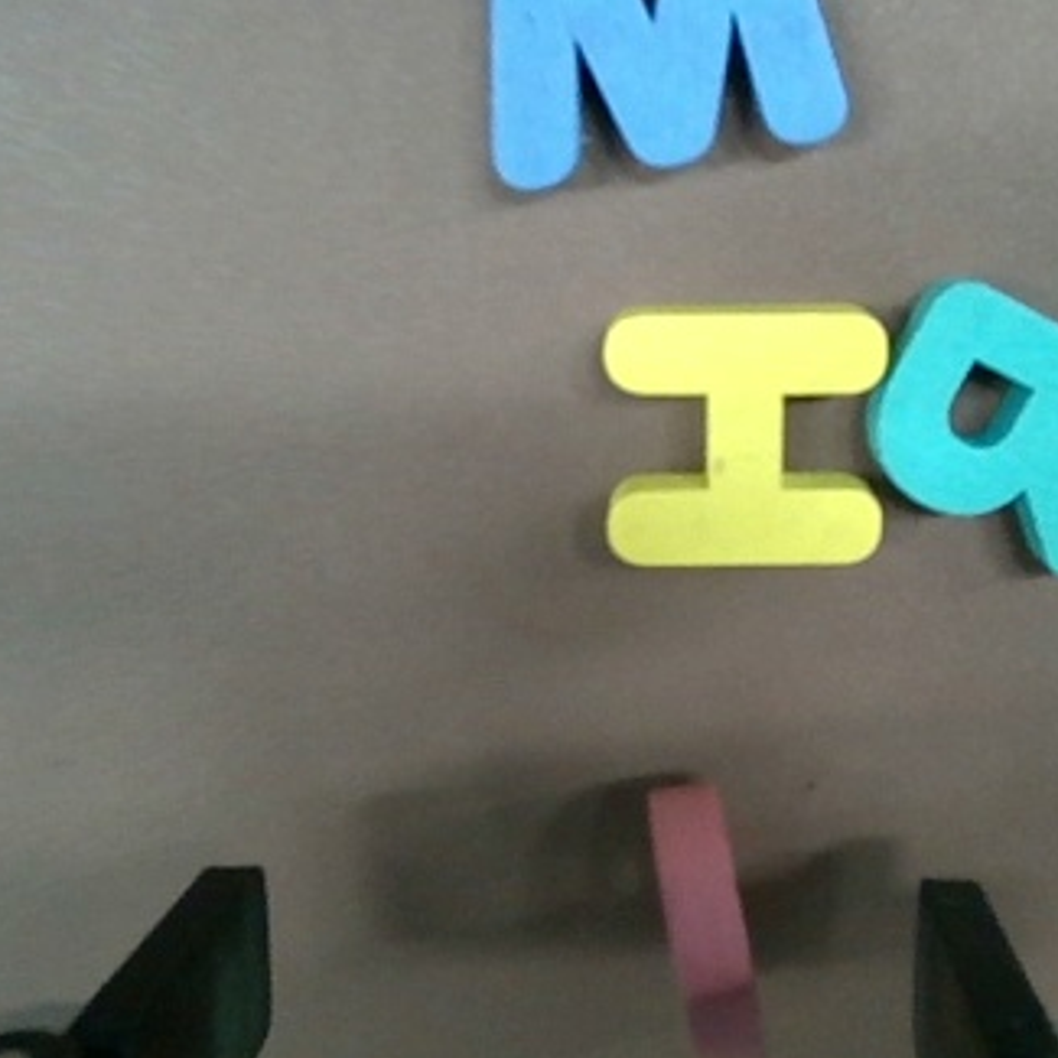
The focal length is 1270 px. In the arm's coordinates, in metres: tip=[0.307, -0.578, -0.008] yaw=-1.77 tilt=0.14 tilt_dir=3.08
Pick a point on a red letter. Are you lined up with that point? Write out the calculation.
Red letter: at (701, 919)
Going straight down, the gripper lands at: (592, 946)
Offset right in the image ≈ 0.014 m
Offset up in the image ≈ 0.016 m
Image right, in the arm's axes = (cos(yaw), sin(yaw)) = (cos(-1.77), sin(-1.77)) = (-0.198, -0.980)
Image up, in the arm's axes = (-sin(yaw), cos(yaw)) = (0.980, -0.198)
Move = offset right * image right + offset up * image up = 0.014 * (-0.198, -0.980) + 0.016 * (0.980, -0.198) = (0.013, -0.017) m
Goal = tip + move = (0.307, -0.578) + (0.013, -0.017) = (0.320, -0.595) m
Length of the move = sqrt(0.013^2 + (-0.017)^2) = 0.021 m
Lined up (within 0.02 m)? 0.021 >= 0.02, so no
